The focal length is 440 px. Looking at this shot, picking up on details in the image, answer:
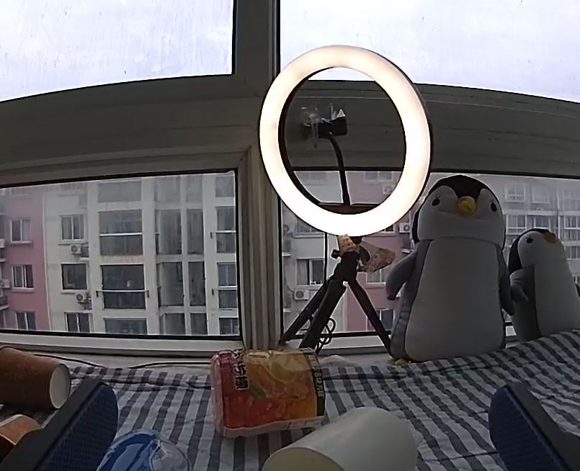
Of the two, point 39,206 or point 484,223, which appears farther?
point 39,206

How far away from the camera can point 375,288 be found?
667 mm

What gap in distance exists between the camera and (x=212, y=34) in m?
0.725

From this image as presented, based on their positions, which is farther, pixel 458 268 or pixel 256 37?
pixel 256 37

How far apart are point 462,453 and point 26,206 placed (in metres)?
0.823

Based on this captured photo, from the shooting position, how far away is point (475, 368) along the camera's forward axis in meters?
0.552

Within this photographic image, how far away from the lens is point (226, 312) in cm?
77.4

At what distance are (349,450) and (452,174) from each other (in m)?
0.603

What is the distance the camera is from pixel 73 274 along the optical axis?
763mm

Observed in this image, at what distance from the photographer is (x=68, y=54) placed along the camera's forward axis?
2.354 ft

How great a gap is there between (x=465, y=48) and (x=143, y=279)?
74.9 centimetres

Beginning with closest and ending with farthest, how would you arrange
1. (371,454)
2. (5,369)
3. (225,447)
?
(371,454) → (225,447) → (5,369)

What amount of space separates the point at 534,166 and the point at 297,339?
539 mm

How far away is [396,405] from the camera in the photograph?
461 mm

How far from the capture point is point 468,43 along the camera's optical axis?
30.36 inches

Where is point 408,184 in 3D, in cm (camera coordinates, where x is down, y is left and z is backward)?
(-6.5, -14.7, -53.9)

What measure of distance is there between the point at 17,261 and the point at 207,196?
40.9 centimetres

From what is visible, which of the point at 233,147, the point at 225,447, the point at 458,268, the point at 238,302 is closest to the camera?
the point at 225,447

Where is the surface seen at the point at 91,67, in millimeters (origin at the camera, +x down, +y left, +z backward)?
(-311, 364, -719)

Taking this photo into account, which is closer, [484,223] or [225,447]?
[225,447]

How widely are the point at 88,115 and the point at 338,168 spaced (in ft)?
1.423

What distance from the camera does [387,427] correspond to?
0.280 m

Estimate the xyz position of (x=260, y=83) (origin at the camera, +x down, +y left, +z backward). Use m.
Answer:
(-0.252, 0.049, -0.706)
